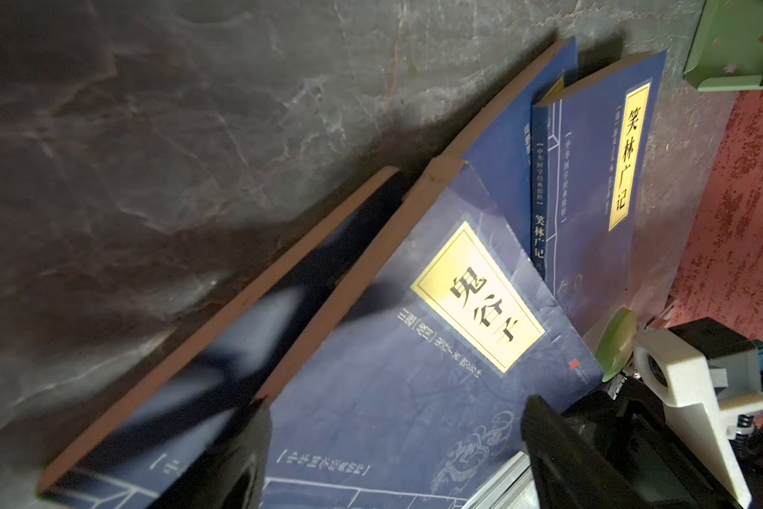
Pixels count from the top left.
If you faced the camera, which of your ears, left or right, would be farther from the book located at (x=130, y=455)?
Left
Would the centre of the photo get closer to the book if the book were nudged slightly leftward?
No
